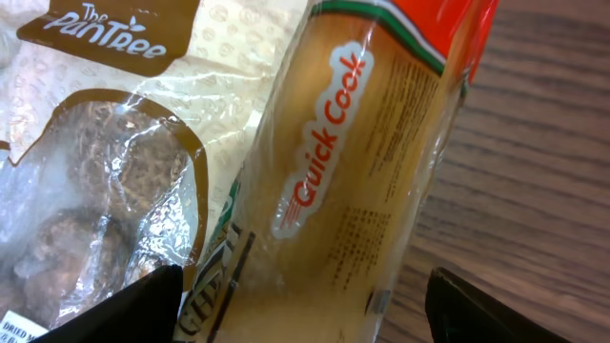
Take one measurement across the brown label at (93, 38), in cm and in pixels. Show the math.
True size ~ 7.0 cm
Opposite edges: (20, 38), (190, 38)
Size in the image = 190 - 20 = 170 px
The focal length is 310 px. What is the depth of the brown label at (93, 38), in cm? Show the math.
Distance = focal length * true size / size in the image = 310 * 7.0 / 170 = 12.8 cm
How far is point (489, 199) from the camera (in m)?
0.133
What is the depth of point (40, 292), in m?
0.120
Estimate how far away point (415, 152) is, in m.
0.092
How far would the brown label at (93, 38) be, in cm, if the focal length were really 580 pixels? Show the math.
Distance = focal length * true size / size in the image = 580 * 7.0 / 170 = 23.9 cm
